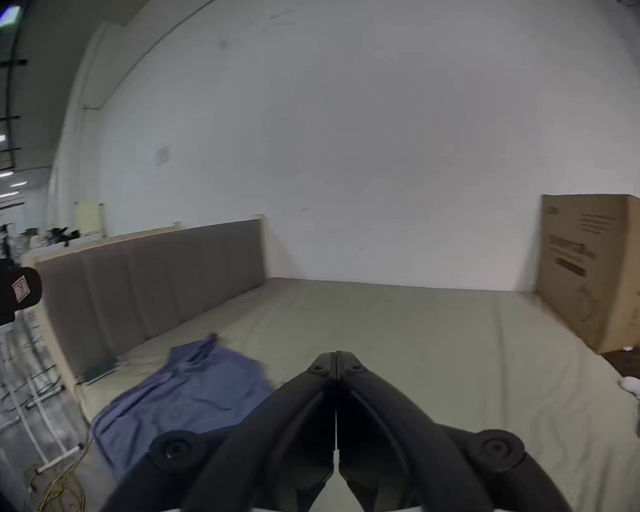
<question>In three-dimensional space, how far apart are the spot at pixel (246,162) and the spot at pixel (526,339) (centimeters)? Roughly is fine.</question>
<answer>161 centimeters</answer>
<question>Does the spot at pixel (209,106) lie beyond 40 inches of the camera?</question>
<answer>yes</answer>
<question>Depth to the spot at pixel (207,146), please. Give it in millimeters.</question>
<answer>1415 millimeters</answer>
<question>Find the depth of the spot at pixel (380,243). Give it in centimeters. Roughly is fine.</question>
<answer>111 centimeters</answer>
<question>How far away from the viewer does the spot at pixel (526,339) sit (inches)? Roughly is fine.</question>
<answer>19 inches</answer>
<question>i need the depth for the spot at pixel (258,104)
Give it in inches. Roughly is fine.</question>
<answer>47 inches</answer>
